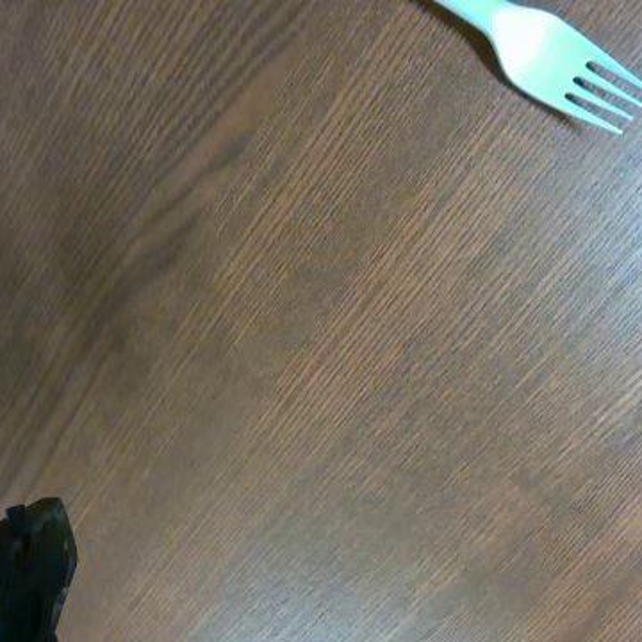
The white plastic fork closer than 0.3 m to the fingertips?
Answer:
Yes
